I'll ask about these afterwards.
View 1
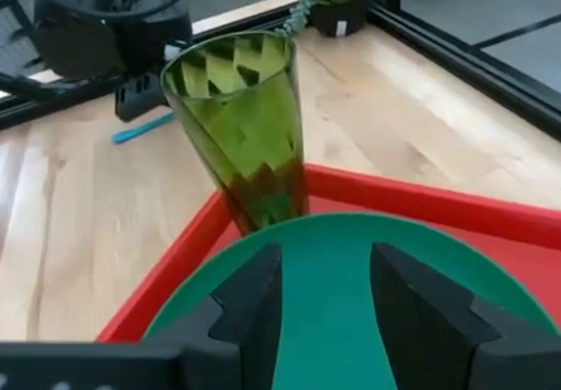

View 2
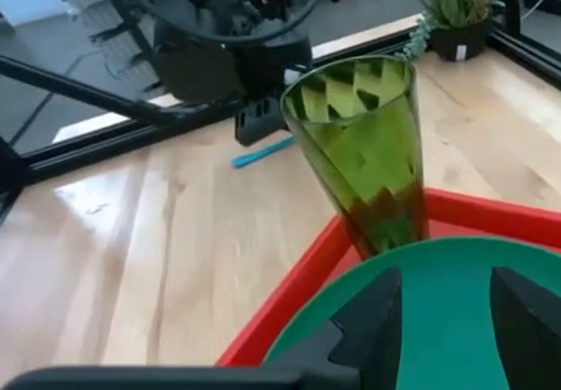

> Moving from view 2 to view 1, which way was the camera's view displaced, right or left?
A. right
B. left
A.
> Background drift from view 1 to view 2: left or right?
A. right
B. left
A.
